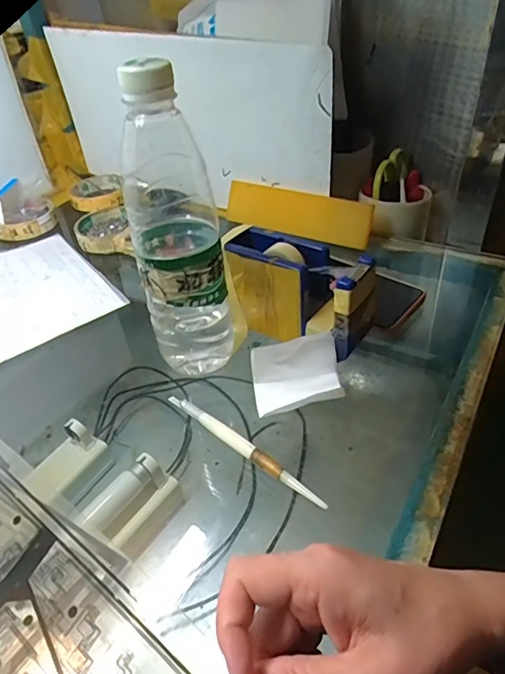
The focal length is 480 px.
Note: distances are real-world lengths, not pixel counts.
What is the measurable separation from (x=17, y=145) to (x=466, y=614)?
741mm

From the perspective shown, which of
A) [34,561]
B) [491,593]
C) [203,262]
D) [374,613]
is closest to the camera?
[374,613]

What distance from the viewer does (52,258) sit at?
1.919 feet

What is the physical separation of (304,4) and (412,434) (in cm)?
49.6

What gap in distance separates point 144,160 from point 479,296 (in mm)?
386

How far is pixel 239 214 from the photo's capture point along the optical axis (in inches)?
24.54

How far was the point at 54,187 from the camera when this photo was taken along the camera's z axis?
0.757 meters

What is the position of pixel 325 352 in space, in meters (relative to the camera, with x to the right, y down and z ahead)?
(0.057, 0.013, 0.376)

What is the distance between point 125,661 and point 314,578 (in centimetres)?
11.0

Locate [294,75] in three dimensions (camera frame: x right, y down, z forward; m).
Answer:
(0.043, -0.269, 0.493)

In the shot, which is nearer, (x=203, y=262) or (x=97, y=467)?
(x=203, y=262)

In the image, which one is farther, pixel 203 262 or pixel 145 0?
pixel 145 0

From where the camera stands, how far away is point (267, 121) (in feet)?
1.799

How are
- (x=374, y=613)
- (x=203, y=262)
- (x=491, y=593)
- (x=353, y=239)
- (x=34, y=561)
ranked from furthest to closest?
1. (x=353, y=239)
2. (x=203, y=262)
3. (x=34, y=561)
4. (x=491, y=593)
5. (x=374, y=613)

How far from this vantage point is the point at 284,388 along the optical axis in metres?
0.374

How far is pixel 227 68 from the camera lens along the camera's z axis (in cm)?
53.7

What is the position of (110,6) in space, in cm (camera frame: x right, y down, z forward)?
(-23.7, -55.0, 79.7)

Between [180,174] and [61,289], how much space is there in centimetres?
25.4

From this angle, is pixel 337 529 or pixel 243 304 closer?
pixel 243 304

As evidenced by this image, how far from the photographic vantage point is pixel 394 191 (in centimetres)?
55.1

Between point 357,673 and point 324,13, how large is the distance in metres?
0.573

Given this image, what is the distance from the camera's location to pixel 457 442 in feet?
1.096

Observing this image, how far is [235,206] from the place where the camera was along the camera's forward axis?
0.623 m
